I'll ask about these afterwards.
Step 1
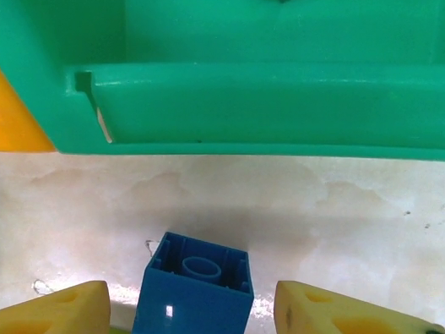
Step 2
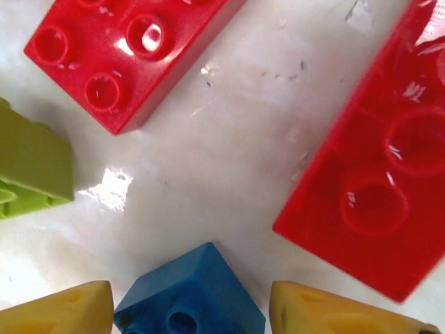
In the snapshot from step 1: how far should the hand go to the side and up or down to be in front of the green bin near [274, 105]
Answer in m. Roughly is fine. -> 0.02 meters to the right; 0.05 meters up
